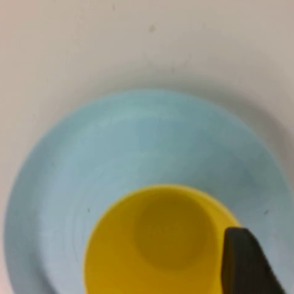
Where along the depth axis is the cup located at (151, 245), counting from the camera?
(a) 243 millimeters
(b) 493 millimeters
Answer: (a)
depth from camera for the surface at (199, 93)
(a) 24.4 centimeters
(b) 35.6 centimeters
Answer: (a)
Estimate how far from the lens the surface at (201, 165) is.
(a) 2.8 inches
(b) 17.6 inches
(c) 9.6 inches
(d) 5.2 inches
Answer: (c)
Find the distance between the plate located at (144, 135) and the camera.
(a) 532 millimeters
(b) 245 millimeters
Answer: (b)
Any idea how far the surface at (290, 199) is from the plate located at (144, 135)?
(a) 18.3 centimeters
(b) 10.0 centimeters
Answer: (b)
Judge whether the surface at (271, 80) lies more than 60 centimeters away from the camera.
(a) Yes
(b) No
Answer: (b)
